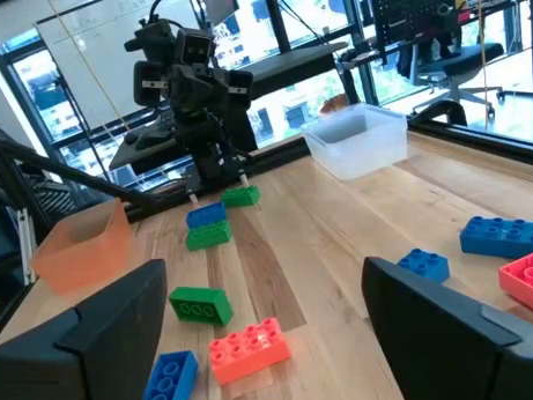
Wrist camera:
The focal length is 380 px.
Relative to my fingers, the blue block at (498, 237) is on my right.
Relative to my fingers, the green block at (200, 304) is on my left.
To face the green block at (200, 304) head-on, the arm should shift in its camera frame down.
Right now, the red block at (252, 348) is twenty-two centimetres from the gripper tips.
